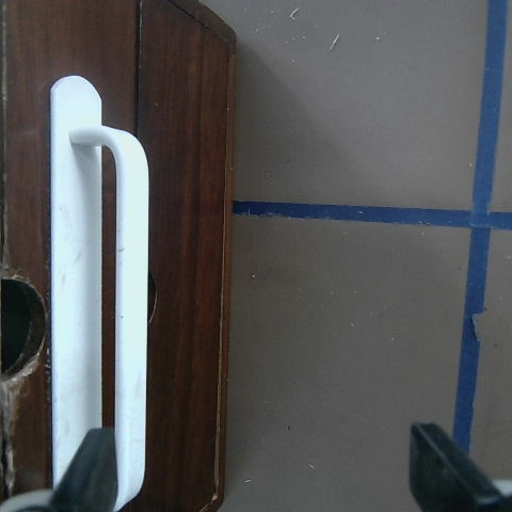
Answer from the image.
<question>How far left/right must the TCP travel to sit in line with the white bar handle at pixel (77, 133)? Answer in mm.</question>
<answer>Roughly 71 mm left.</answer>
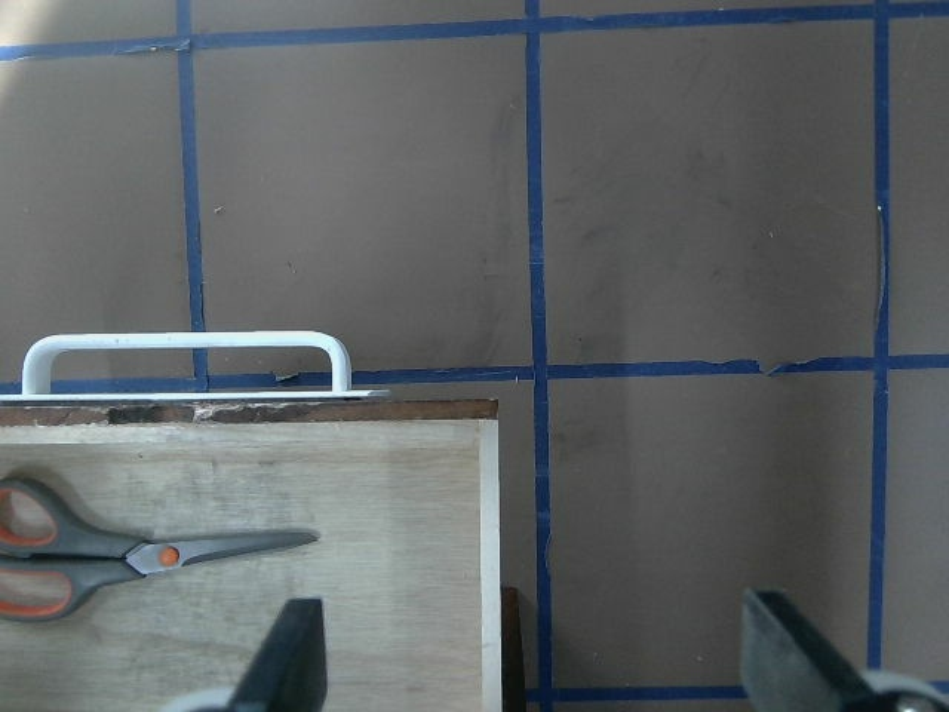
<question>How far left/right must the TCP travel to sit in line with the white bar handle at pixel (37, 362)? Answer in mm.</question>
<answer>Roughly 235 mm left.</answer>
